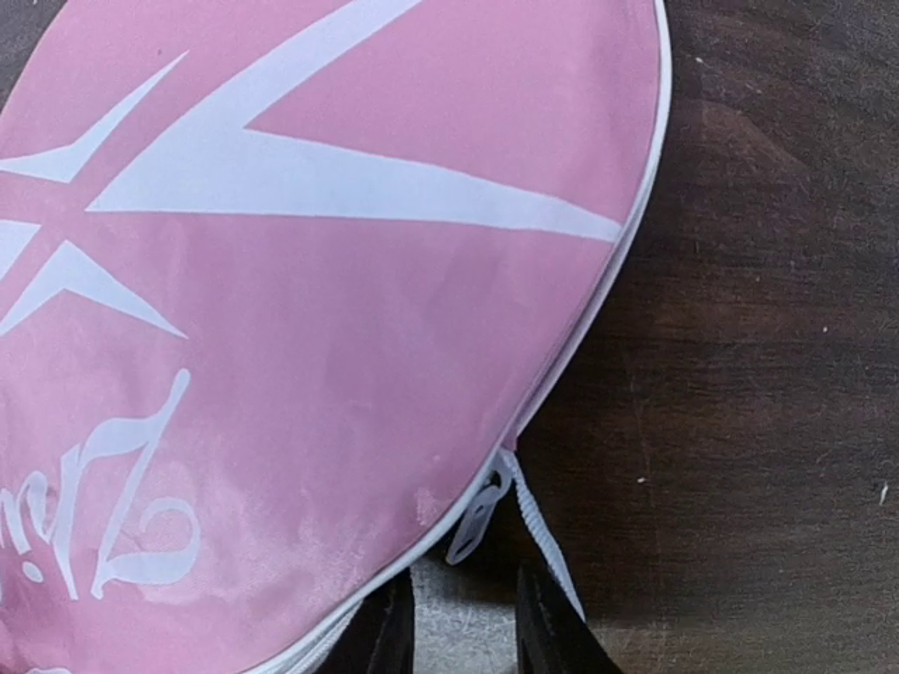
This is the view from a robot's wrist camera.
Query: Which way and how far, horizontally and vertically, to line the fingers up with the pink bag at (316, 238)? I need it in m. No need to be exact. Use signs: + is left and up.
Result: 0.03, 0.07
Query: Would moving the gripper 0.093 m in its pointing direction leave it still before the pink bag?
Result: No.
